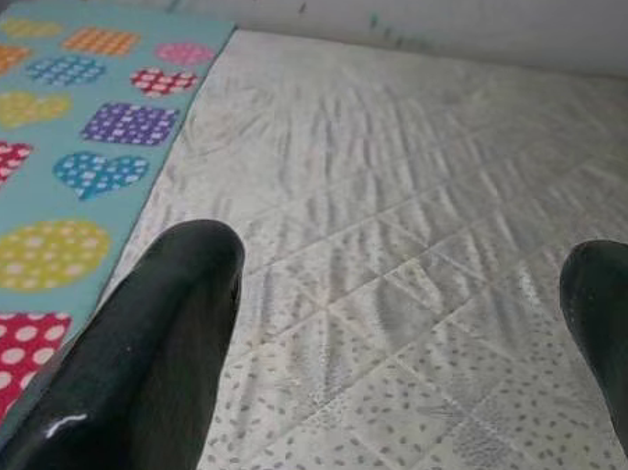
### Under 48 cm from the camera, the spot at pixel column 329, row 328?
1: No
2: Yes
1

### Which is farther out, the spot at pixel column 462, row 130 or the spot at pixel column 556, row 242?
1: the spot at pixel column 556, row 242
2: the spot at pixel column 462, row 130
2

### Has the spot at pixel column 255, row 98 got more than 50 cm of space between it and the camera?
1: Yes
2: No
1

